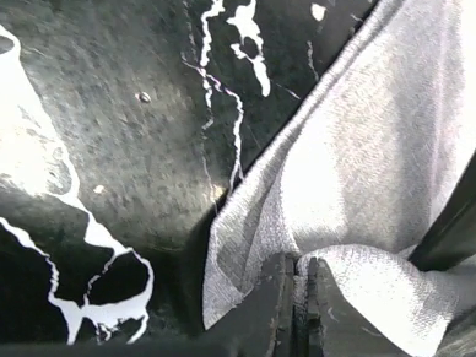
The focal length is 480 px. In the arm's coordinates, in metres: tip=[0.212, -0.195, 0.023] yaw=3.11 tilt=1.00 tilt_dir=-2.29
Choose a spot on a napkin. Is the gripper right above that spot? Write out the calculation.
Napkin: pixel (407, 129)
Spot straight below the gripper: (303, 268)
Offset right in the picture ≈ 0.074 m
Offset up in the picture ≈ 0.043 m
Picture right, in the arm's axes = (cos(yaw), sin(yaw)) = (cos(3.11), sin(3.11)) = (-1.000, 0.032)
Picture up, in the arm's axes = (-sin(yaw), cos(yaw)) = (-0.032, -1.000)
Move = offset right × picture right + offset up × picture up = 0.074 × (-1.000, 0.032) + 0.043 × (-0.032, -1.000) = (-0.075, -0.041) m
New position = tip + move = (0.212, -0.195) + (-0.075, -0.041) = (0.137, -0.236) m
Length of the move = √((-0.075)² + (-0.041)²) = 0.085 m
Lined up (within 0.02 m)? 0.085 ≥ 0.02, so no
